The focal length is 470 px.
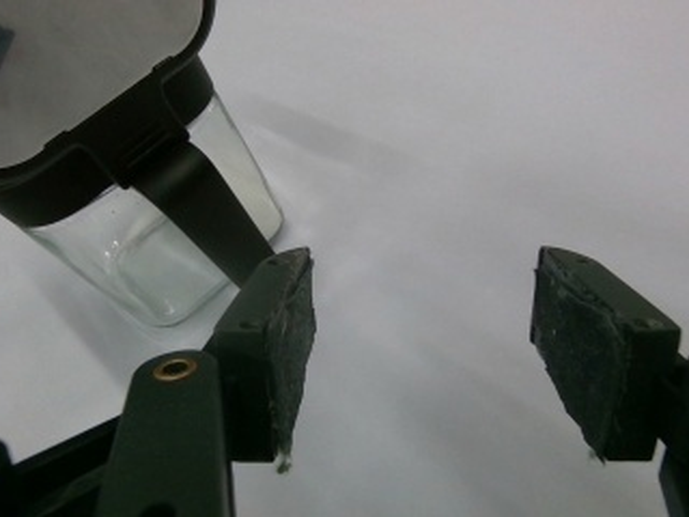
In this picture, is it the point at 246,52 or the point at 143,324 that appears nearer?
the point at 143,324

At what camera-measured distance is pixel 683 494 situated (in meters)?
0.059

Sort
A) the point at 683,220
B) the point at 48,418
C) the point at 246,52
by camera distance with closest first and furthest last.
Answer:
the point at 683,220 < the point at 48,418 < the point at 246,52

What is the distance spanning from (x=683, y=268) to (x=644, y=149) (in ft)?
0.189

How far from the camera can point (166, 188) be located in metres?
0.123

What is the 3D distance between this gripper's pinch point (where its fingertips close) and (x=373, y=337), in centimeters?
5.6

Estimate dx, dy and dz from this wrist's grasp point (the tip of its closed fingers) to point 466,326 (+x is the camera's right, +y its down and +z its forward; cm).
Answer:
(2.2, 1.7, 4.4)

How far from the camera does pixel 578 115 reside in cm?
19.8

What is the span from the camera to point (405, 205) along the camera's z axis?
194 mm

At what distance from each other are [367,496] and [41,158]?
0.118 meters

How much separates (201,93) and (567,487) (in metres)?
0.151

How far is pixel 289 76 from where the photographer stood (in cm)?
27.7

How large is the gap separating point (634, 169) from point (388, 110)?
0.116m

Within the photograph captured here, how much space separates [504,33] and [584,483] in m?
0.225

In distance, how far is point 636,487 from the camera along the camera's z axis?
11.5 cm

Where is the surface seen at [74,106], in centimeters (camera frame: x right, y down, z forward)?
(-5.7, -3.2, 10.5)

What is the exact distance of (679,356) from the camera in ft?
0.217

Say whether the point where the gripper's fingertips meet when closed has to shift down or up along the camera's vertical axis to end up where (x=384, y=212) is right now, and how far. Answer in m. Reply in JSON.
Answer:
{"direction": "up", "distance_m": 0.026}

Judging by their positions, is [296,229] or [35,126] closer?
[35,126]

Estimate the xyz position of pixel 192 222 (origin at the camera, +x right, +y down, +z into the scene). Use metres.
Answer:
(-0.040, -0.010, 0.129)

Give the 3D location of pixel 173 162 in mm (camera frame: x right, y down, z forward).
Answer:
(-43, -25, 124)

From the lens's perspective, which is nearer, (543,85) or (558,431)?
(558,431)

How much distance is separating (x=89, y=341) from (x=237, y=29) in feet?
0.776

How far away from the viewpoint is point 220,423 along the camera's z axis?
0.192 ft

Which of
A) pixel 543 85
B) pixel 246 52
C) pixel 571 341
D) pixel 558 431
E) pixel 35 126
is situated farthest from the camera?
pixel 246 52

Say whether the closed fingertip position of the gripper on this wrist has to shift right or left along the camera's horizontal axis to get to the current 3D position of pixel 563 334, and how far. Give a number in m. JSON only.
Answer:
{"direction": "right", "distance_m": 0.021}

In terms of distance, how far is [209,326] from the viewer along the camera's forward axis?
18.5cm
